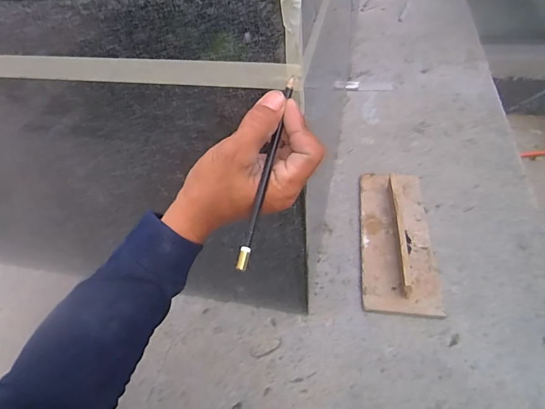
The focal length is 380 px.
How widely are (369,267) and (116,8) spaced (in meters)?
0.55

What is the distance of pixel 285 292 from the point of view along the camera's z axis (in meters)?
0.61

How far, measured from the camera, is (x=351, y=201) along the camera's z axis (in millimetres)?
809

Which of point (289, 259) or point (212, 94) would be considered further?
point (289, 259)

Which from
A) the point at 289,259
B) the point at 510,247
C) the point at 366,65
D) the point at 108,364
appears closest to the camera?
the point at 108,364

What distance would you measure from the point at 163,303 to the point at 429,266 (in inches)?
19.88

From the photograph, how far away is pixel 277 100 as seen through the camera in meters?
0.32

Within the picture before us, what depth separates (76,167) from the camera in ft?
1.62

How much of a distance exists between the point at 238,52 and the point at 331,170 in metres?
0.59

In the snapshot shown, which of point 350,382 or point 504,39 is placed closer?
point 350,382

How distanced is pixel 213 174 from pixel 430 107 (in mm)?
898

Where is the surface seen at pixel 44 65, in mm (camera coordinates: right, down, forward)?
(-229, -140, 382)

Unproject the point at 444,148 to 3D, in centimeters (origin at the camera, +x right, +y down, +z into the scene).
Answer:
(41.3, -13.5, 91.5)

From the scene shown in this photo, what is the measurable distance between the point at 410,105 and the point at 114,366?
0.98 meters

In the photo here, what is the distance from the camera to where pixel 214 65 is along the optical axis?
0.34 meters

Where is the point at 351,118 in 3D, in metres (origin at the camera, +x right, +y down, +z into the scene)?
(0.212, -0.230, 1.021)

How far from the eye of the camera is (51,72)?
1.270ft

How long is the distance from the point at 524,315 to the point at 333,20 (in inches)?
49.18

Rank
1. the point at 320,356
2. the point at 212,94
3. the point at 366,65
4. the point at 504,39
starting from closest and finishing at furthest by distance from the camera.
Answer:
the point at 212,94
the point at 320,356
the point at 366,65
the point at 504,39

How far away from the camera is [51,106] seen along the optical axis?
423mm

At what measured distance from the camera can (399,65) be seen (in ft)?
3.92

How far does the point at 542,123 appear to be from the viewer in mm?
2051

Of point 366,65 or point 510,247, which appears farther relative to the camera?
point 366,65
